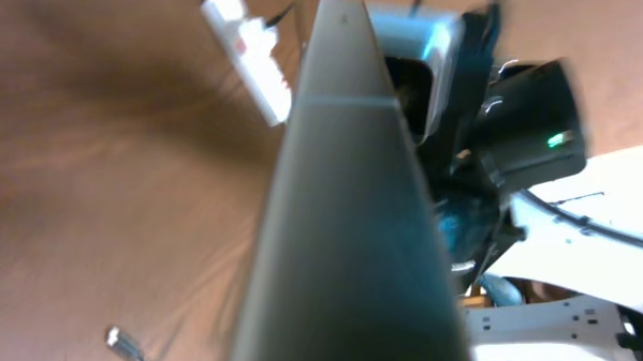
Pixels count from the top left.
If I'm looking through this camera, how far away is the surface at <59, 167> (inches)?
12.2 in

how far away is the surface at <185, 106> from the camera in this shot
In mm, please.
437 mm

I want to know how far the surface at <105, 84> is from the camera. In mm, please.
363 mm

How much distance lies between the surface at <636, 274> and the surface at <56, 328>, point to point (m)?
0.445 m

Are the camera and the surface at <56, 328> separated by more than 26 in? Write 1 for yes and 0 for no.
0

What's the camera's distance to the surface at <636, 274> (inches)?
9.8 in

